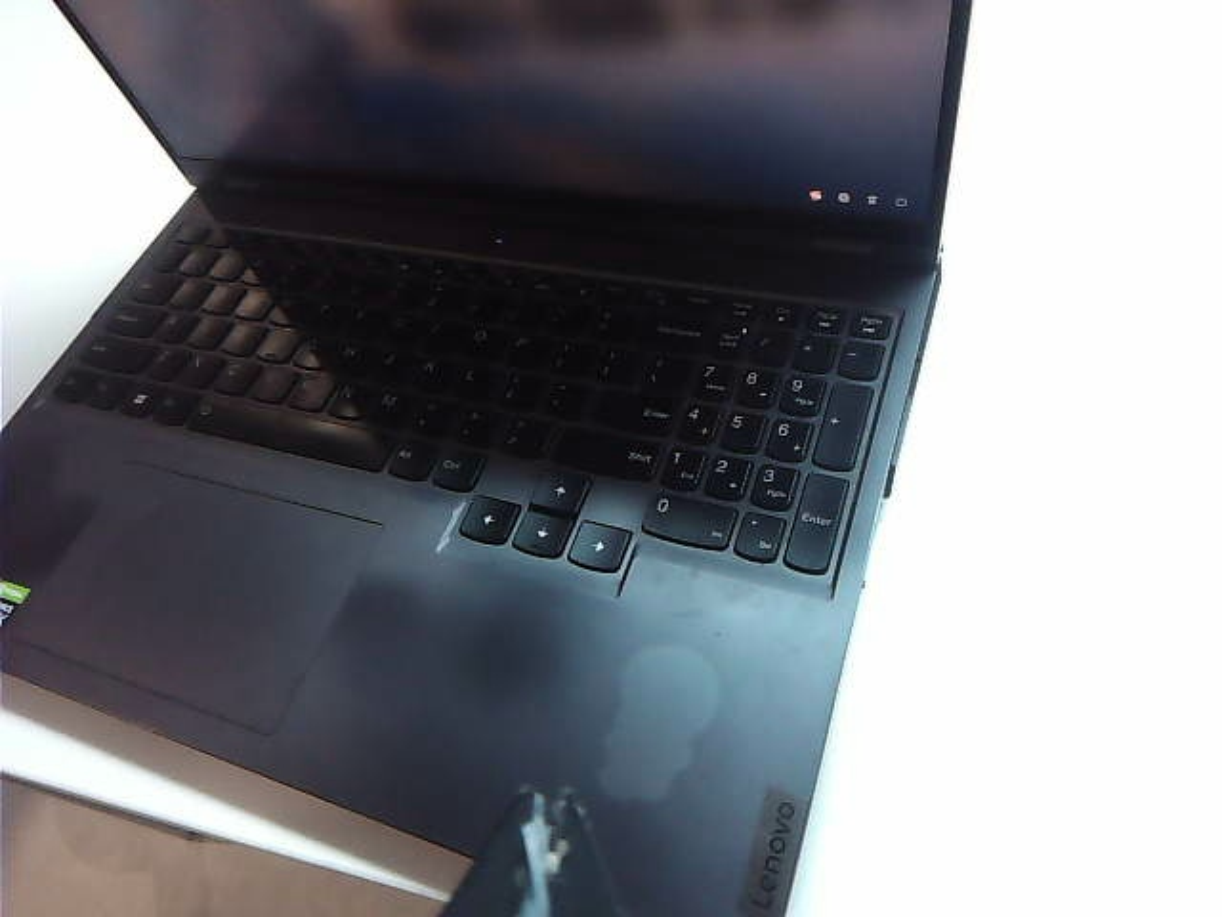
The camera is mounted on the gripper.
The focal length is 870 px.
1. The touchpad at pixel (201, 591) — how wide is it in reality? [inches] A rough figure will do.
Something like 3 inches.
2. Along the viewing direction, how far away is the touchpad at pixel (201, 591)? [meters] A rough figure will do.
It's about 0.31 meters away.
